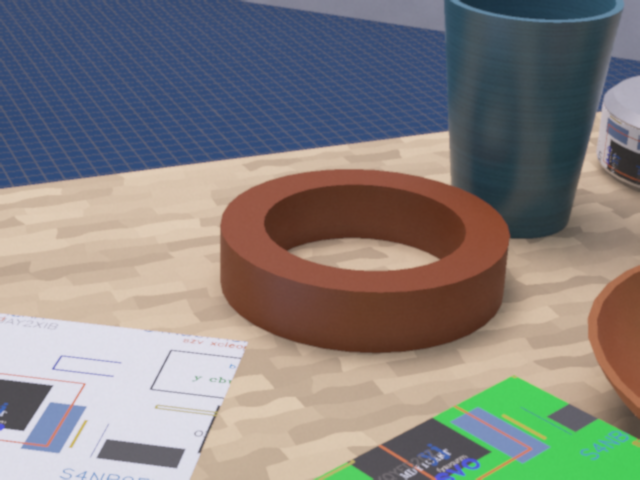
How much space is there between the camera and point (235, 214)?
1.690 feet

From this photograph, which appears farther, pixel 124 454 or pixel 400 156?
pixel 400 156

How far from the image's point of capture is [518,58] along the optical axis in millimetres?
519

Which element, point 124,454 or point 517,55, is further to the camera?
point 517,55

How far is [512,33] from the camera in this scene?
1.689 ft

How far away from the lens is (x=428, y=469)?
0.931 feet

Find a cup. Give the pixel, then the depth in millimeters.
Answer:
[525,102], 528 millimeters

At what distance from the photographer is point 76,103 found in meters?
2.716

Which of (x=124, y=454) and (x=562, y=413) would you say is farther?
(x=124, y=454)

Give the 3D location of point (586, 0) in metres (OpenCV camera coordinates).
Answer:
(0.110, -0.099, 0.563)

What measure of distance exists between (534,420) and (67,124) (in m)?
2.383

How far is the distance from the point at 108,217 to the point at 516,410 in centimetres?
29.5

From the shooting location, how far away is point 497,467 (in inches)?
11.23

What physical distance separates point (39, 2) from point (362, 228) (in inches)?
115.68

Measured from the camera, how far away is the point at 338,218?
0.551 meters

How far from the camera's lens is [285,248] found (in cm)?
54.2

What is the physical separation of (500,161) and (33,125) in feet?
7.068

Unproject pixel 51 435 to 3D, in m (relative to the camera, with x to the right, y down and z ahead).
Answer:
(-0.083, 0.060, 0.420)
